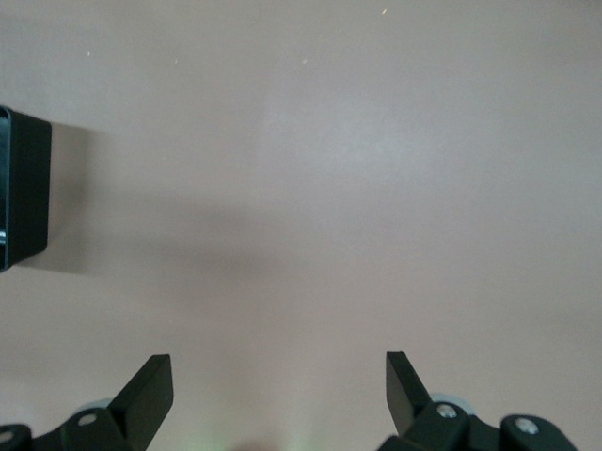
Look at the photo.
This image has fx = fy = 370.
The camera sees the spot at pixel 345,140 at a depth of 60 centimetres.
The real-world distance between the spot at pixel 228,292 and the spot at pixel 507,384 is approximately 55 centimetres.
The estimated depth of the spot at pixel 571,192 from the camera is 62 centimetres.
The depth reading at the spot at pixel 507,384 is 68 centimetres.
